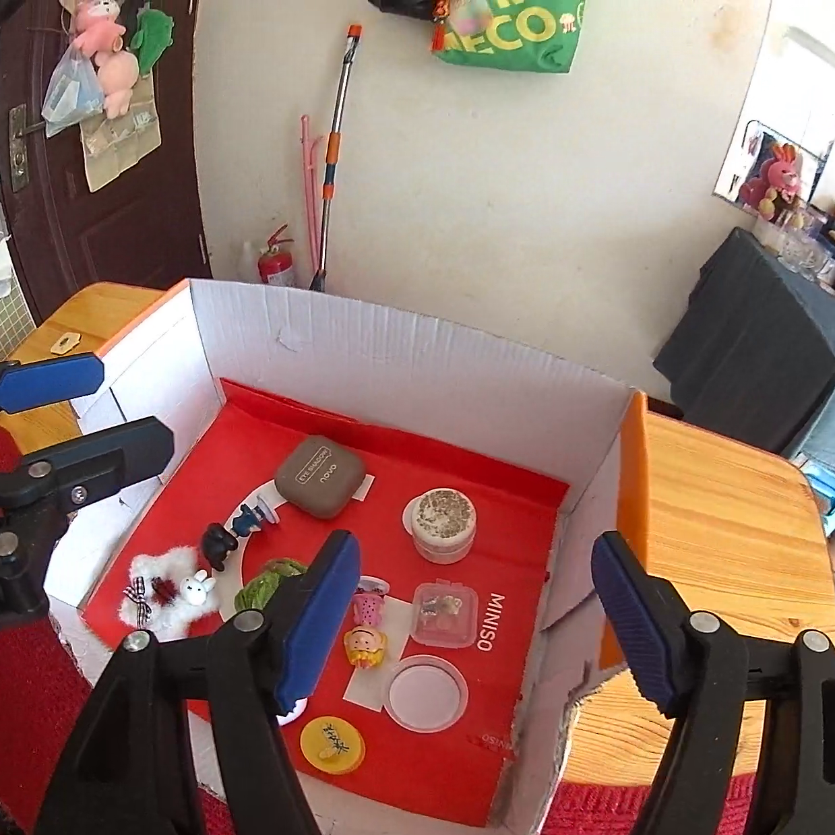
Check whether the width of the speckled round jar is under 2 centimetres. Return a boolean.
False

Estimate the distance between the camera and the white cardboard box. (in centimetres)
The distance from the camera to the white cardboard box is 20.9 centimetres.

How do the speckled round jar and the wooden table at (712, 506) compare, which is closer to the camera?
Of the wooden table and the speckled round jar, the one nearer the lens is the speckled round jar.

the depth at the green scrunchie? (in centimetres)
Along the camera's viewing axis, the green scrunchie is 17.1 centimetres out.

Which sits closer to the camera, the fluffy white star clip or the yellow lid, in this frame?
When the fluffy white star clip and the yellow lid are compared by distance to the camera, the closer is the yellow lid.

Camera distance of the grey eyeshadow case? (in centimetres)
Along the camera's viewing axis, the grey eyeshadow case is 23.0 centimetres out.

